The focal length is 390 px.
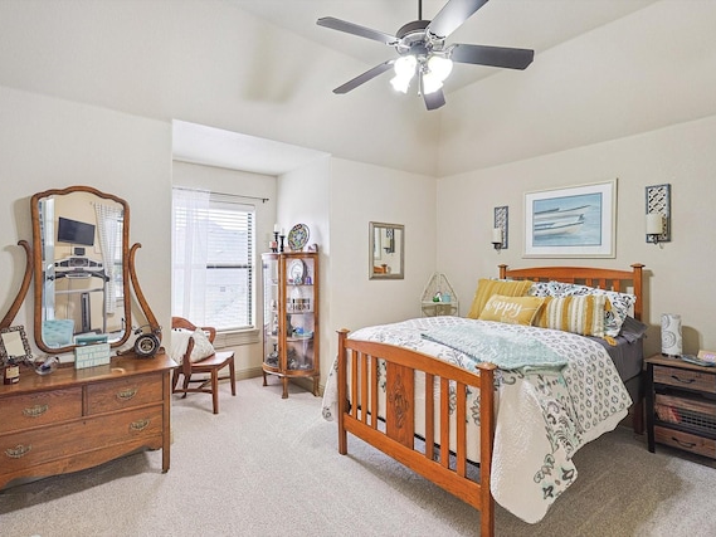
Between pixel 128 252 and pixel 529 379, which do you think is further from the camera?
pixel 128 252

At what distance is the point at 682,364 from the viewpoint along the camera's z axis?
2.69 meters

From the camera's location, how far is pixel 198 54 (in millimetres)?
2787

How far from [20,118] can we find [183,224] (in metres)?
1.85

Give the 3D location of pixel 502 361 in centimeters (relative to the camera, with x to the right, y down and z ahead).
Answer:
(73, 47, 196)

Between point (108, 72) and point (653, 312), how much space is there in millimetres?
4455

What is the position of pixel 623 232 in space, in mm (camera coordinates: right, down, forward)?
(2312, -317, 3367)

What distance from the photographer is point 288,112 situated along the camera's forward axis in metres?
3.43

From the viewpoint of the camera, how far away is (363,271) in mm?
4281

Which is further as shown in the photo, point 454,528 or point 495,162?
point 495,162

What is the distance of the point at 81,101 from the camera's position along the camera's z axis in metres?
2.67

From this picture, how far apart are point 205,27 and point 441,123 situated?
2.61 metres

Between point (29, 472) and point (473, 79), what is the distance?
4420 mm

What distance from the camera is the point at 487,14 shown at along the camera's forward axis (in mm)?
2752

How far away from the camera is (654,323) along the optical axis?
3.18 m

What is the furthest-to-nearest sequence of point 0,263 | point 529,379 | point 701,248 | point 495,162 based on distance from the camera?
point 495,162 → point 701,248 → point 0,263 → point 529,379

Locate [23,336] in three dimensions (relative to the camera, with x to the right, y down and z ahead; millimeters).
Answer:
(-2061, 419, 2444)

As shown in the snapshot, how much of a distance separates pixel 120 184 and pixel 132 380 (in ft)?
4.59

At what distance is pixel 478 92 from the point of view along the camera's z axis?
12.5 ft

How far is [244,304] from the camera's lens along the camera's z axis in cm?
476

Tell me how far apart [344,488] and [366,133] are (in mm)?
3178

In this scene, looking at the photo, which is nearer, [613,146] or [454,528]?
[454,528]

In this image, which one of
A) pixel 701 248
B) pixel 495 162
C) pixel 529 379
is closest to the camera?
pixel 529 379
